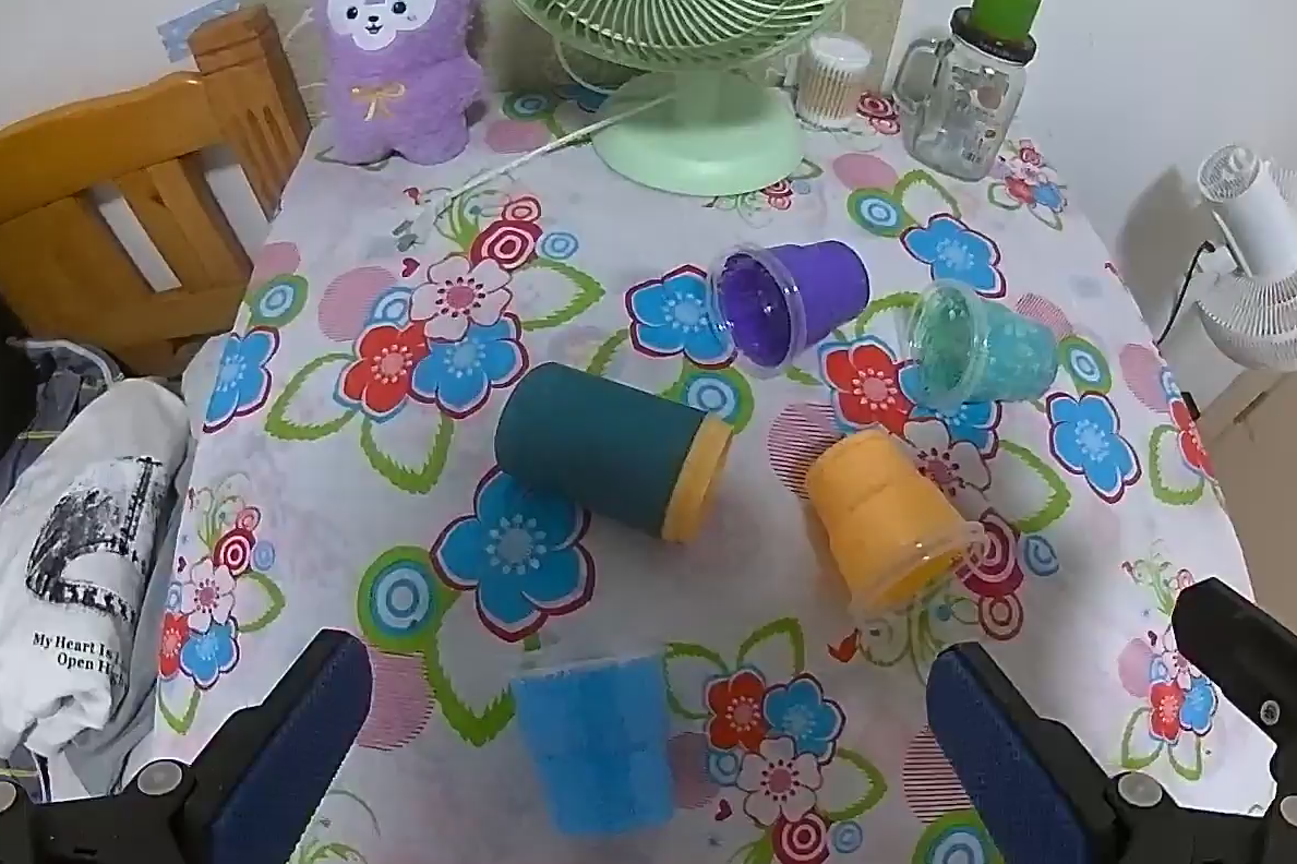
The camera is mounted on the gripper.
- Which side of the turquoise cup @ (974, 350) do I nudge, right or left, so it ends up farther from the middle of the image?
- left
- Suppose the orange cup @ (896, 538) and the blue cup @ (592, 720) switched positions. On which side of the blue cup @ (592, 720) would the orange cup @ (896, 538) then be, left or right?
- left
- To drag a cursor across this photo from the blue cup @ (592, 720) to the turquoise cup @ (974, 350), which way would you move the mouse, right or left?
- right
